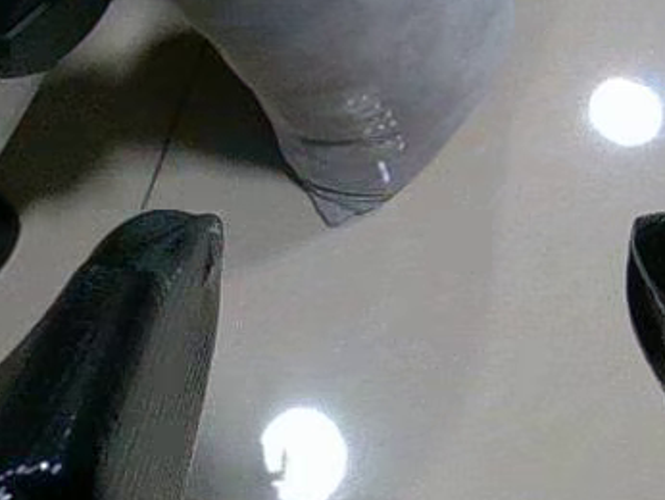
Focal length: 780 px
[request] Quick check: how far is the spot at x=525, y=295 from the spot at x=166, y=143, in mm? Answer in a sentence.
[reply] The 3D distance between the spot at x=525, y=295 and the spot at x=166, y=143 comes to 309 millimetres.
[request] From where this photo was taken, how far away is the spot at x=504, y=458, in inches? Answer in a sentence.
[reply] From the viewpoint of this photo, the spot at x=504, y=458 is 23.5 inches away.
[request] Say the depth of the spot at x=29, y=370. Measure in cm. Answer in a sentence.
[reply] The spot at x=29, y=370 is at a depth of 6.6 centimetres.
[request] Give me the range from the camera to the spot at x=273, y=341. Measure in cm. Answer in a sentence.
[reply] Relative to the camera, the spot at x=273, y=341 sits at a depth of 60.4 centimetres.
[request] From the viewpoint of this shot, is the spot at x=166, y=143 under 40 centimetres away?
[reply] no
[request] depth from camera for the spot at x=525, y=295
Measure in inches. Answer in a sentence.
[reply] The distance from the camera to the spot at x=525, y=295 is 24.2 inches.
